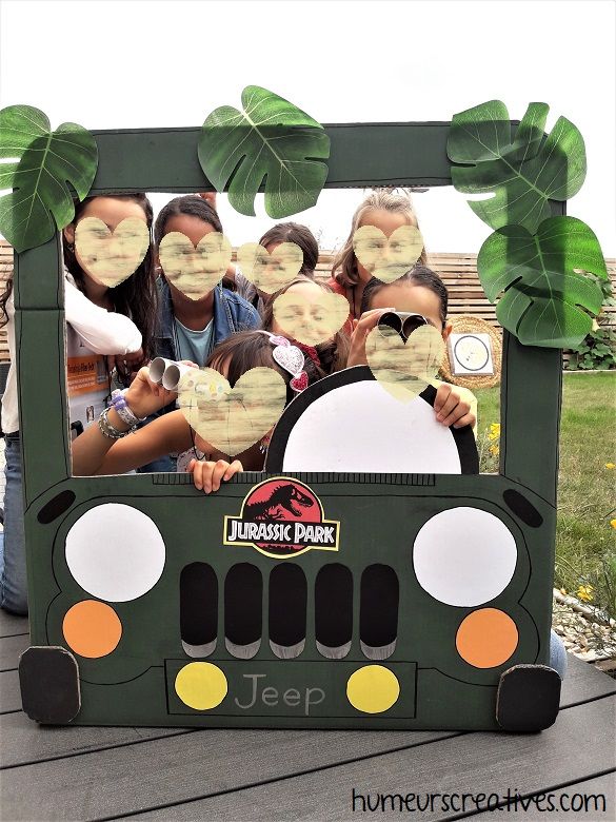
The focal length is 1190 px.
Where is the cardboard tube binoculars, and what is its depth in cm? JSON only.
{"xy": [401, 323], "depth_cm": 209.9}
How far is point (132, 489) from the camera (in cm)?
215.0
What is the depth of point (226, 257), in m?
2.10
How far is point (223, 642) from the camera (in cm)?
216.2
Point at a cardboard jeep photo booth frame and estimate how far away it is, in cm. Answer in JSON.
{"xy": [293, 528], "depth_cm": 212.5}
